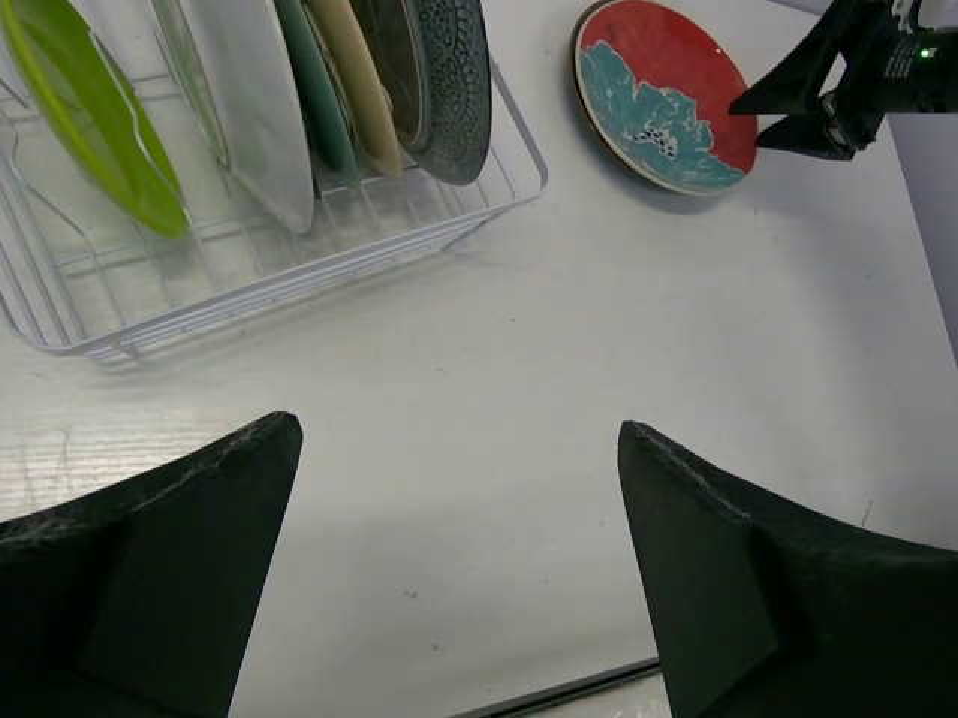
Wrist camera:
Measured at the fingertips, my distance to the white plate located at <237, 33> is 8.1 inches.
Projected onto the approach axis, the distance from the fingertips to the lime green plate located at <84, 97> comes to 8.6 inches.
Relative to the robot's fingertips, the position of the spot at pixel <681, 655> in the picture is lower.
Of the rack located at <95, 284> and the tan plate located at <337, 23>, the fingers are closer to the tan plate.
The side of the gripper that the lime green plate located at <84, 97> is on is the left.
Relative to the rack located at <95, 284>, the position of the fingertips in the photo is lower.
